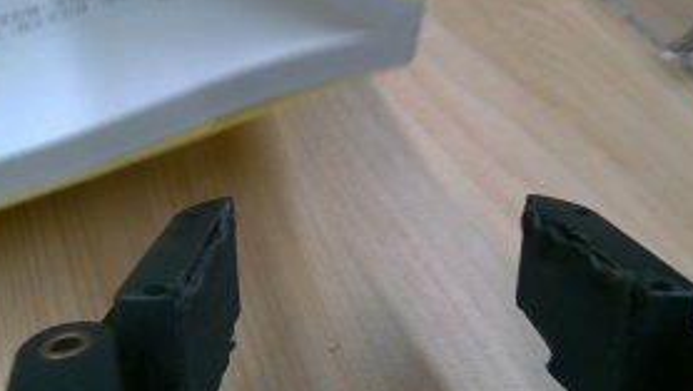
Estimate how far from the lens the spot at pixel [631, 128] is. 17.5 cm
Estimate how far from the lens the spot at pixel [534, 270] is. 9.4 cm
Estimate how far from the lens the spot at pixel [372, 285] is. 13.4 cm
Estimate how far from the lens the spot at pixel [669, 387] is. 7.1 cm
Estimate how far from the lens the spot at pixel [422, 75] is. 17.5 cm
Estimate how far from the lens the spot at pixel [350, 302] is. 13.0 cm
I want to know how far the spot at pixel [482, 270] is from the camera. 14.0 cm
Between the spot at pixel [534, 270] and the spot at pixel [669, 387], what's the distance? 2.7 cm
